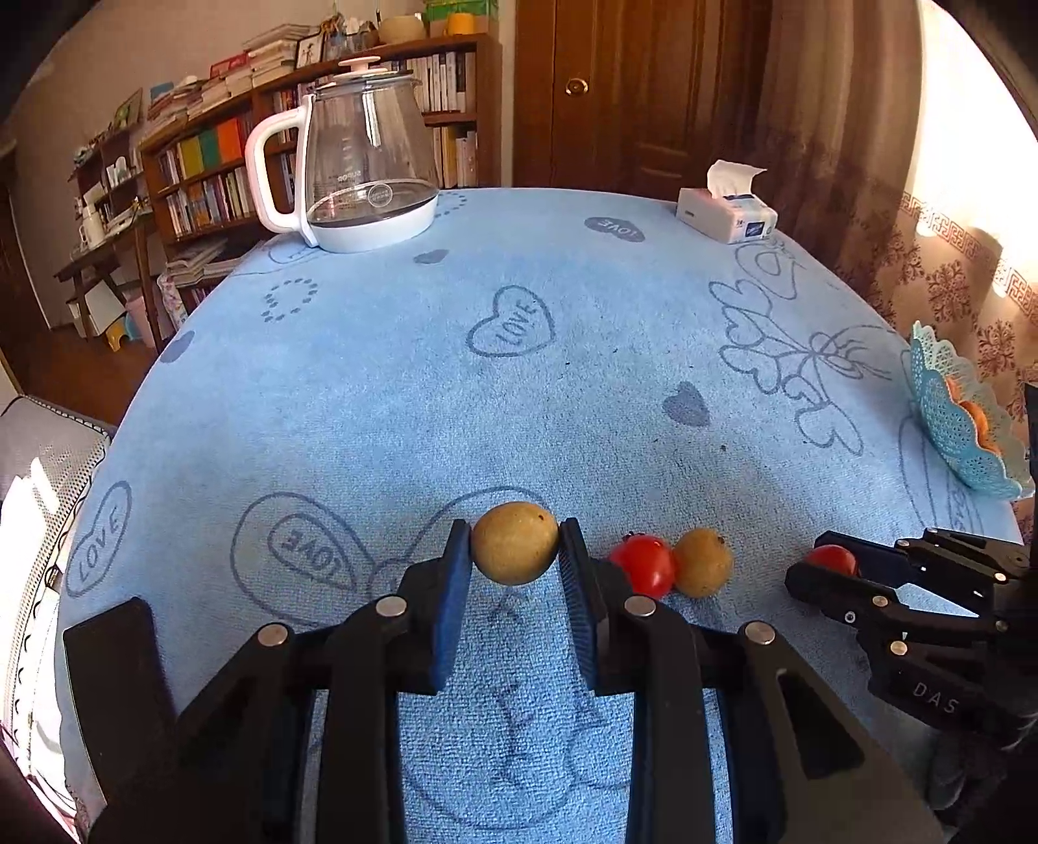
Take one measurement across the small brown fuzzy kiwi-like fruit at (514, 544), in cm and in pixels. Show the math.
Actual size ≈ 2.5 cm
Edge pixels: (514, 502), (514, 585)
Size in pixels = 585 - 502 = 83 px
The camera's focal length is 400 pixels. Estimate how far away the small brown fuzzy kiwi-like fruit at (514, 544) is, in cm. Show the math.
Depth = focal length * actual size / size in pixels = 400 * 2.5 / 83 = 12.0 cm
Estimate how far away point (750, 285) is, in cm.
33.3
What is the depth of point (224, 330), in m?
0.249
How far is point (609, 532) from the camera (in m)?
0.167
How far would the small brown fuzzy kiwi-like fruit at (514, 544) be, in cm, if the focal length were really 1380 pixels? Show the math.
Depth = focal length * actual size / size in pixels = 1380 * 2.5 / 83 = 41.6 cm
